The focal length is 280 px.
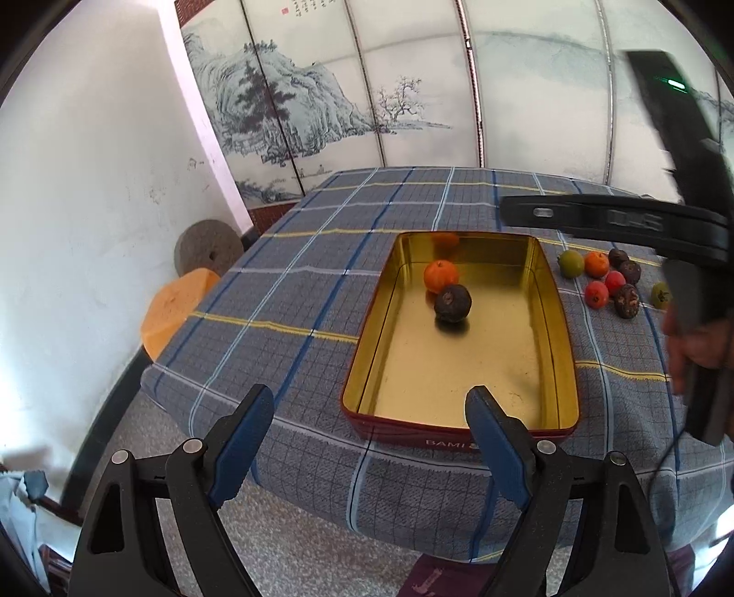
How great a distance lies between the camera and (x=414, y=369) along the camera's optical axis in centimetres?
25.6

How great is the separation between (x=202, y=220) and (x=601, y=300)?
6.020 ft

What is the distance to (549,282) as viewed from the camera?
0.240 m

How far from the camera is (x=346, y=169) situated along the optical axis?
1.254 meters

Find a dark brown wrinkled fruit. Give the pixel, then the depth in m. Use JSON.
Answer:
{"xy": [452, 303], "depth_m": 0.272}

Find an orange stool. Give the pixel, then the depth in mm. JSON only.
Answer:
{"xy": [177, 308], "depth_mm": 734}

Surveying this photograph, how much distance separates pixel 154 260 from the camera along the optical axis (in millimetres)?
1202

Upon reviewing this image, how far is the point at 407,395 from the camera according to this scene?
0.784ft

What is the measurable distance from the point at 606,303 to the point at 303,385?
36.1 centimetres

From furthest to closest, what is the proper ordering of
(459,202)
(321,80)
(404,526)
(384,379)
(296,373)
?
(321,80) > (459,202) > (296,373) > (384,379) > (404,526)

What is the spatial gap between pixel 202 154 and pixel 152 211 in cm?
49.1

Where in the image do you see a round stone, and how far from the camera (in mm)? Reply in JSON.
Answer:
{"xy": [209, 246], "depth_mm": 1429}

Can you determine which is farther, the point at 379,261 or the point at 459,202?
the point at 459,202

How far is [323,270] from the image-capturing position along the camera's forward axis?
0.401 m

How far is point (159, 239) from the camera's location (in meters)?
1.206

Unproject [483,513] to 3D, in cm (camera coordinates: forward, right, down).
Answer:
(15.0, 8.2, 14.4)

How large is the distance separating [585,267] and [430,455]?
0.305 metres

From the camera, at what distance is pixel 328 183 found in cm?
69.4

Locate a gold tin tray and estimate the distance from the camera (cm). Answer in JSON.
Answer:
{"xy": [464, 381], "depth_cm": 23.5}

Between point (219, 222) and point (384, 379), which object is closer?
point (384, 379)

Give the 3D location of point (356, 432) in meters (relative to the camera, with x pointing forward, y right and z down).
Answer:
(0.223, -0.010, 0.103)
